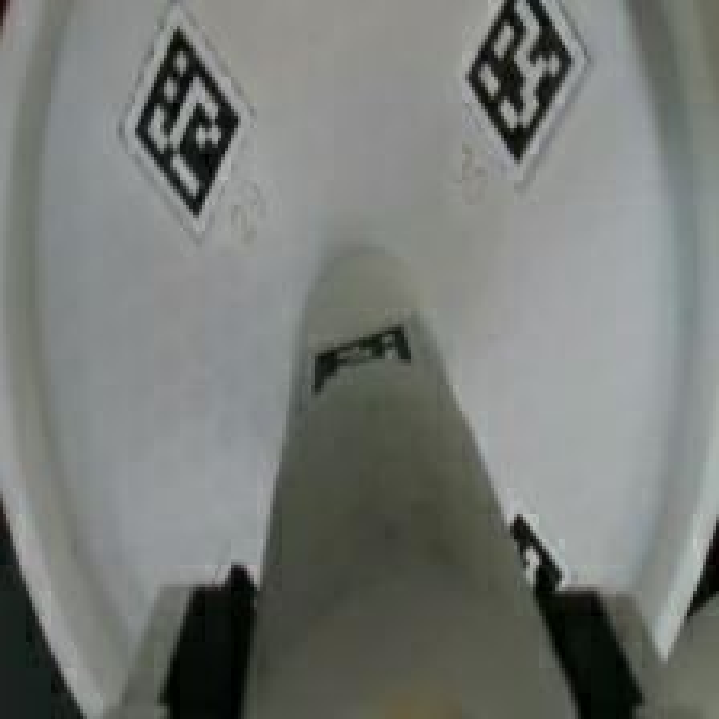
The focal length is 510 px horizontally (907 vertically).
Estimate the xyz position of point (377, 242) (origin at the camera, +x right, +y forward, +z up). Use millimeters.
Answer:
(4, 143, 18)

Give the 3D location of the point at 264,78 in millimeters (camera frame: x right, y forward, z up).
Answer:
(-27, 135, 41)

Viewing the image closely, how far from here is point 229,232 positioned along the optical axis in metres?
0.142

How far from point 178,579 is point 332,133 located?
3.67 inches

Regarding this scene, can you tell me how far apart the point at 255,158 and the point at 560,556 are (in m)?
0.116

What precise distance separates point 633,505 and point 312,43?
0.406 feet

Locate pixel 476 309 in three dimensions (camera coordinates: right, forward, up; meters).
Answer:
(0.033, 0.147, 0.007)

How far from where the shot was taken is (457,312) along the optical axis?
147 millimetres

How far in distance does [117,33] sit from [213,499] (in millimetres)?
78

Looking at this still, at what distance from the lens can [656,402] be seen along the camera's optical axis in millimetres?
152

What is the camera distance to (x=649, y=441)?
154 millimetres

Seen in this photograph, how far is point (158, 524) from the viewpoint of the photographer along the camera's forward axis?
0.521ft

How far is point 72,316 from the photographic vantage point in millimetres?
145

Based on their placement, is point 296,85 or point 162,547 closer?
point 296,85

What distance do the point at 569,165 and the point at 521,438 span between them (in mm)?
47

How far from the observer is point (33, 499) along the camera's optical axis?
0.143 meters

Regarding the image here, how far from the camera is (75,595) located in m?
0.153

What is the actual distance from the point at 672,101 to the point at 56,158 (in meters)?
0.164

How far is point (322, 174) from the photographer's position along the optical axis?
0.459ft

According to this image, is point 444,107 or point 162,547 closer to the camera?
point 444,107
